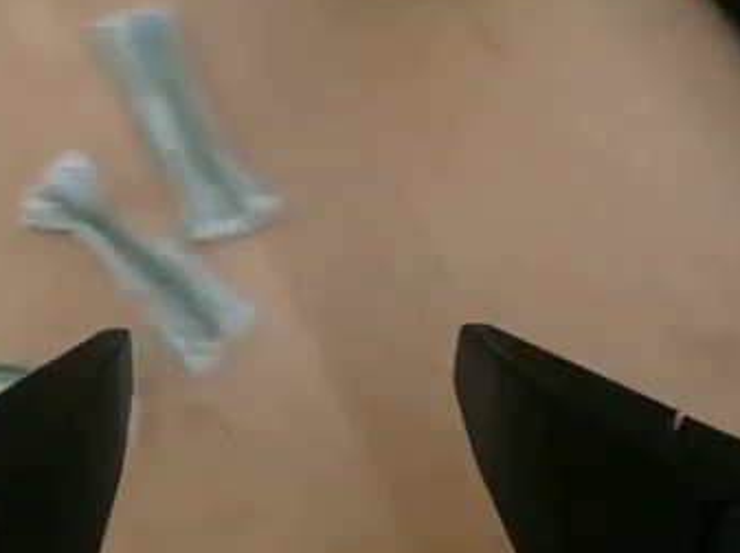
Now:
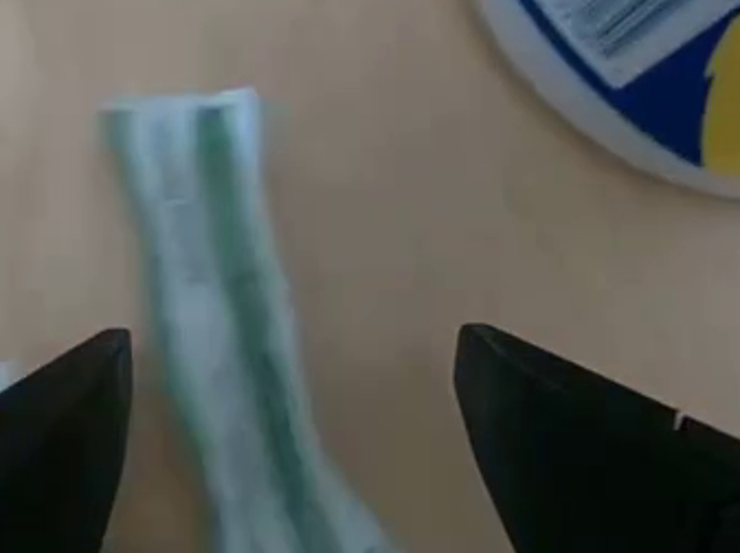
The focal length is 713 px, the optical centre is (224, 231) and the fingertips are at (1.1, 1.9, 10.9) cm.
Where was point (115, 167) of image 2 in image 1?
[96, 59]
